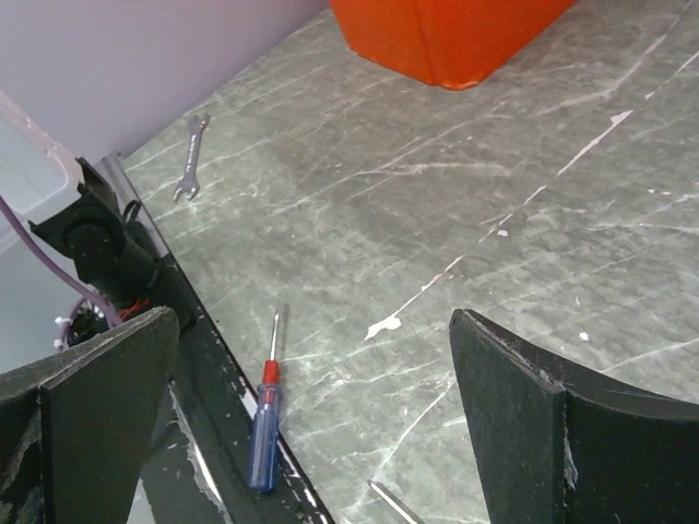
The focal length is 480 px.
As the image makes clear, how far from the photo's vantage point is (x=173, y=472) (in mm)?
389

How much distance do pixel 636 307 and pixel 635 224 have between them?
7.6 cm

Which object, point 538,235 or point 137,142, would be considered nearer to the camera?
point 538,235

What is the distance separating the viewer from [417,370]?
37.6 cm

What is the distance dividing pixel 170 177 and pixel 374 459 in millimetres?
466

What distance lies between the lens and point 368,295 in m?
0.430

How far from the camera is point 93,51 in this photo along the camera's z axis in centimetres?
62.1

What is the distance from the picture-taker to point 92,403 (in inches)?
3.83

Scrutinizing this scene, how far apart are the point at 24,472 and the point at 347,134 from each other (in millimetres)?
523

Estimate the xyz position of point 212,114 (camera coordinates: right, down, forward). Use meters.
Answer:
(-0.203, -0.219, 0.691)

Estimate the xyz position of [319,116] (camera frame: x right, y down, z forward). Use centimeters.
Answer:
(-3.9, -18.5, 60.1)

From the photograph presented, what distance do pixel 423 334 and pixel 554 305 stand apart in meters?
0.103

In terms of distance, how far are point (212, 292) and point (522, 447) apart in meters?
0.438

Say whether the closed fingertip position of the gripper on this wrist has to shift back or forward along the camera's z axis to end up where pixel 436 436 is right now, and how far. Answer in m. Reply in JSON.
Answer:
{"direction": "forward", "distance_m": 0.196}

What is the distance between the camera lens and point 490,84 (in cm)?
53.1

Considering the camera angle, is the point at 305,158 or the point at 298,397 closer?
the point at 298,397

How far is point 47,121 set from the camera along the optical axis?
636mm

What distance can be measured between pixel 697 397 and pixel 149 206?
59.7 cm

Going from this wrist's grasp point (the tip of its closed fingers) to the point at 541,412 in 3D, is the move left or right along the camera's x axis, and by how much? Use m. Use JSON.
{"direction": "right", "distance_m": 0.046}

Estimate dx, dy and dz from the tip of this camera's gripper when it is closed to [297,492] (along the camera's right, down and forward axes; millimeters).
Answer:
(-28, 155, 203)

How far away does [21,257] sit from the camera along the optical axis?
64.7cm

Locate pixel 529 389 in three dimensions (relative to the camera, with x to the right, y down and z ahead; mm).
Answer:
(34, 24, 91)

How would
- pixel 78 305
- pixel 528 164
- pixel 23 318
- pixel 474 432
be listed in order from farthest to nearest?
1. pixel 23 318
2. pixel 78 305
3. pixel 528 164
4. pixel 474 432

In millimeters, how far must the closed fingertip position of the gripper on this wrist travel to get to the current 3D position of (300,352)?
279

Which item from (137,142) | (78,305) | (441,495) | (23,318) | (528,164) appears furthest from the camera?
(137,142)

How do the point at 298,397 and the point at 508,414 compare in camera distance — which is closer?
the point at 508,414

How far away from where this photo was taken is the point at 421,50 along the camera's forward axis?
20.63 inches
